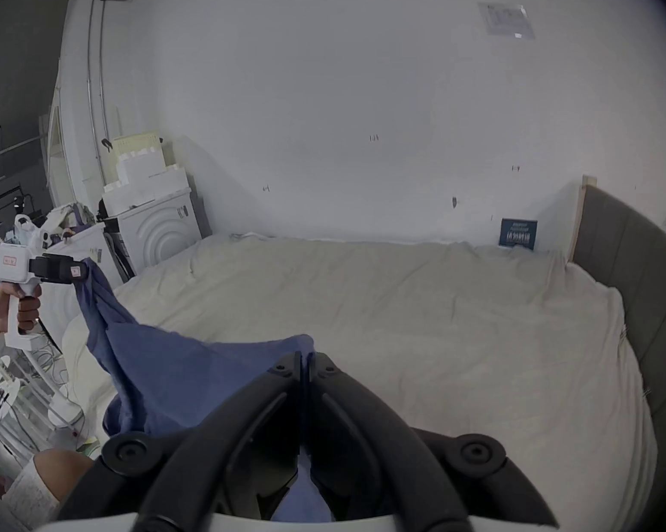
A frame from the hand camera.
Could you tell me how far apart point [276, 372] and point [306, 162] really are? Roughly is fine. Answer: ~118 centimeters
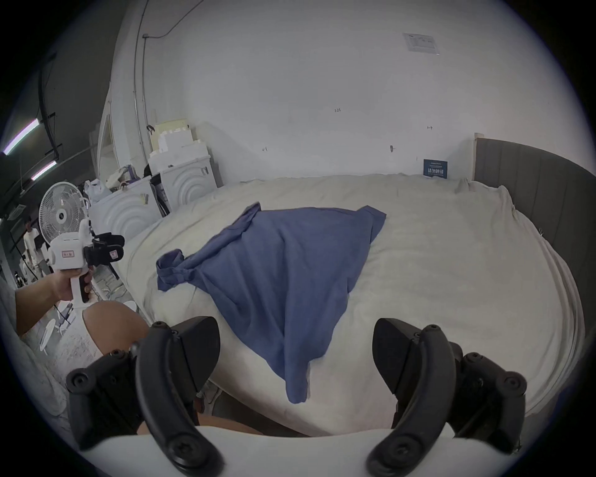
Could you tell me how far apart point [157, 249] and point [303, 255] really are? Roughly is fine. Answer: ~63 centimeters
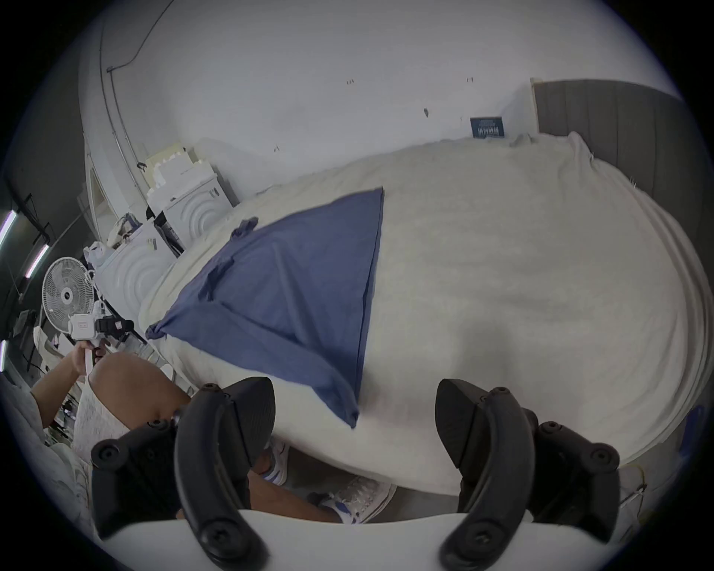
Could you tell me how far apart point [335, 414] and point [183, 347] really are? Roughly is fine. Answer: ~38 centimeters
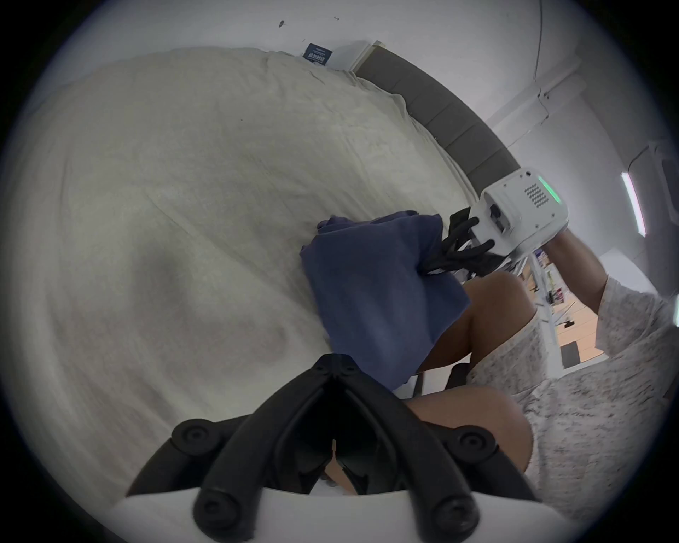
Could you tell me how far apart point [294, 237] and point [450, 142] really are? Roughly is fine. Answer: ~98 centimeters
